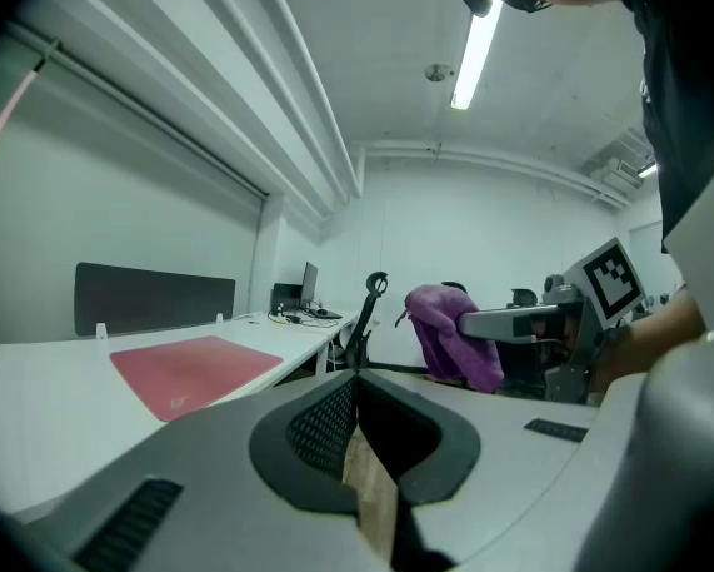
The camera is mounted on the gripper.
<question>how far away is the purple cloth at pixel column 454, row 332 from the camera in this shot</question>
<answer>Its depth is about 0.19m.</answer>
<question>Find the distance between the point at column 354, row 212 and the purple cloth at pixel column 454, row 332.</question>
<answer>Looks like 2.54m.</answer>
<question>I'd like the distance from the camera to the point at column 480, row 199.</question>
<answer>Estimated at 2.20m.</answer>
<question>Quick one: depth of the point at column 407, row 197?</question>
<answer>The point at column 407, row 197 sits about 2.39m away.</answer>
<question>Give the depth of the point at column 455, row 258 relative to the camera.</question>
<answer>Roughly 2.23m from the viewpoint.</answer>
